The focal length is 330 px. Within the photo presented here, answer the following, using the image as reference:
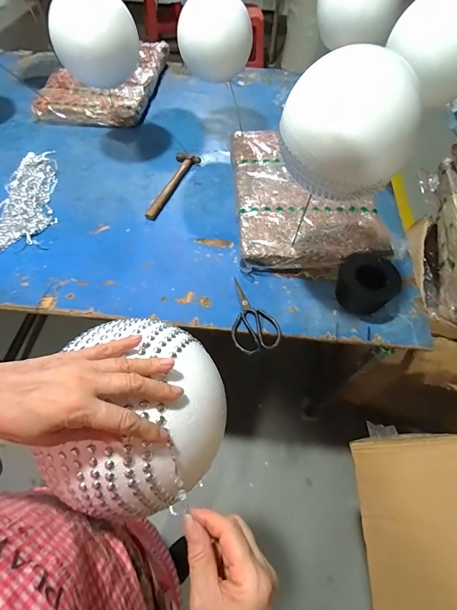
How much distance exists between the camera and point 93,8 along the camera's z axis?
704mm

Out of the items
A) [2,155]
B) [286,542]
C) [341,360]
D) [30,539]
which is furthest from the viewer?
[341,360]

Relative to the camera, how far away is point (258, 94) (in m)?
1.222

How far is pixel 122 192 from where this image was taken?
3.013 ft

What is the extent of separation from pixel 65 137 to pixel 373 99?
1011mm

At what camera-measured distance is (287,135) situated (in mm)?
472

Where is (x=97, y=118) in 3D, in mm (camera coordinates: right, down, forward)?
(-440, -627, 1092)

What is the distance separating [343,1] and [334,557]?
1.571 meters

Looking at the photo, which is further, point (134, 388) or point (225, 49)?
point (225, 49)

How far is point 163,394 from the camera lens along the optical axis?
0.270 m

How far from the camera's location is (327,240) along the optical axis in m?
0.754

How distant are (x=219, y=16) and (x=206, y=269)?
0.616 metres

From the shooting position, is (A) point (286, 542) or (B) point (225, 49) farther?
(A) point (286, 542)

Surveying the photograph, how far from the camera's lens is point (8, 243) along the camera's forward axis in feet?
2.611

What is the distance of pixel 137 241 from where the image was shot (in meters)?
0.817

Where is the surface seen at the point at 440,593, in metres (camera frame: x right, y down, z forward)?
(0.361, 0.492, 0.555)

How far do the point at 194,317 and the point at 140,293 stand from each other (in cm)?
13.4

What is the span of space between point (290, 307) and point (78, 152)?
83.4 centimetres

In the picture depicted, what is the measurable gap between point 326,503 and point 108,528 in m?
0.988

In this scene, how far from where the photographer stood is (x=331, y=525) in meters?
1.091

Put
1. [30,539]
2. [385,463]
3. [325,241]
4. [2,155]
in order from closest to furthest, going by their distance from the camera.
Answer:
[30,539] < [385,463] < [325,241] < [2,155]

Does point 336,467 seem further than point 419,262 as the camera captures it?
Yes

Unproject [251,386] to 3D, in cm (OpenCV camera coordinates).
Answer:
(9.9, 35.6, 141.8)
